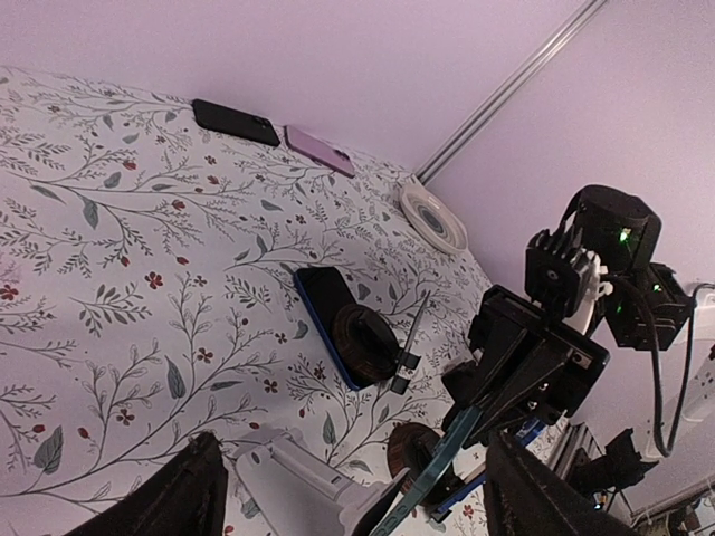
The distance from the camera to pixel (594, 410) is 69.4 centimeters.
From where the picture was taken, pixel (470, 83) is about 77.0 centimeters away.
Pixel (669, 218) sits 59.6 centimeters from the camera.
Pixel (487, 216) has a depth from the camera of 87.8 centimeters.
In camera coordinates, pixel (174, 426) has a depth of 23.4 centimeters.
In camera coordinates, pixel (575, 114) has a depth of 72.6 centimeters.
